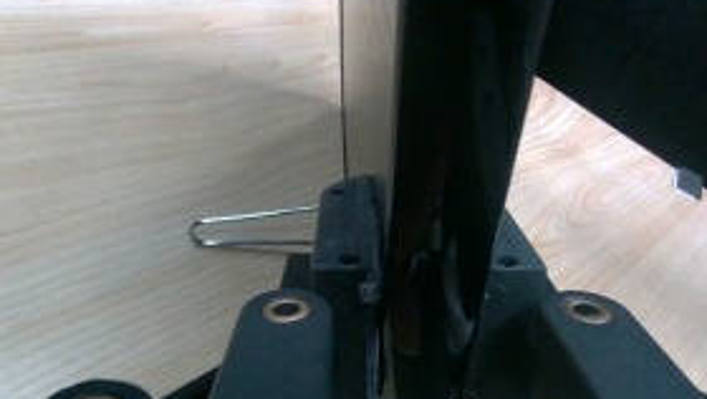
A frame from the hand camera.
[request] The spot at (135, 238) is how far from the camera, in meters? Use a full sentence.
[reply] The range from the camera to the spot at (135, 238) is 0.240 meters.
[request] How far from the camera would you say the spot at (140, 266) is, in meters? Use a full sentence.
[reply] The camera is separated from the spot at (140, 266) by 0.230 meters.
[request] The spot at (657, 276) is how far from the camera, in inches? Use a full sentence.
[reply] Seen from the camera, the spot at (657, 276) lies at a depth of 13.5 inches.
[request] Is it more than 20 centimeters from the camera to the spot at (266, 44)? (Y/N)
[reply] Y
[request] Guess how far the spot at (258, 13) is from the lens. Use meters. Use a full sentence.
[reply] The z-distance from the camera to the spot at (258, 13) is 0.462 meters.
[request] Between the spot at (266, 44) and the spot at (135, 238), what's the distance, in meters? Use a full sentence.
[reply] The actual distance between the spot at (266, 44) and the spot at (135, 238) is close to 0.230 meters.
